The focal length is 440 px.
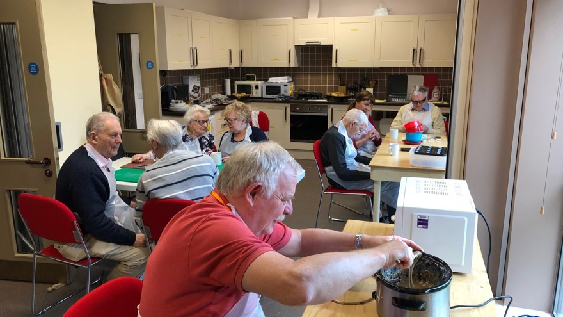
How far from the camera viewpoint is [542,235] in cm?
241

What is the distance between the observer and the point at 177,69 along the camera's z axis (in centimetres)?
525

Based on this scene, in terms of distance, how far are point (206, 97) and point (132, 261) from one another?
4.26m

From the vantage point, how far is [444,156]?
10.3 feet

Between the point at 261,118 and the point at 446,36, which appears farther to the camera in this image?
the point at 446,36

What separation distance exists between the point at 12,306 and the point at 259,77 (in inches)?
206

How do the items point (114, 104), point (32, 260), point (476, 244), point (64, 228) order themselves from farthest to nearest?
point (114, 104), point (32, 260), point (64, 228), point (476, 244)

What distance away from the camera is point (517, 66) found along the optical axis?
2.27 m

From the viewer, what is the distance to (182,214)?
1207mm

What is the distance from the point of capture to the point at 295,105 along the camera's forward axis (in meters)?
6.49

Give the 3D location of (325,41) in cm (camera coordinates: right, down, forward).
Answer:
(64, -171, 643)

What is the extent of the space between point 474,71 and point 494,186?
25.8 inches

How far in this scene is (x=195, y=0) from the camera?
244 inches

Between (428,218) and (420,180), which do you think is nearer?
(428,218)

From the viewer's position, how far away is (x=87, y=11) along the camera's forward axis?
3.19 m

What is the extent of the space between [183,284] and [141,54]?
348 centimetres

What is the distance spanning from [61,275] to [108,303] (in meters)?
2.00

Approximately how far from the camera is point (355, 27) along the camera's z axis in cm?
623

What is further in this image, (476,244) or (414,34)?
(414,34)

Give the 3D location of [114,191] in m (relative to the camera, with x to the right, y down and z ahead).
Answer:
(-1.00, 0.20, 2.61)

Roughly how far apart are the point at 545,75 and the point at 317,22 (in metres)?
4.53

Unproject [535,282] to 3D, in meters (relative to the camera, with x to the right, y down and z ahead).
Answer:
(1.45, 0.70, 2.49)

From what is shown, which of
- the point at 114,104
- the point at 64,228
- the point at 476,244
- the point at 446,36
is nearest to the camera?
the point at 476,244
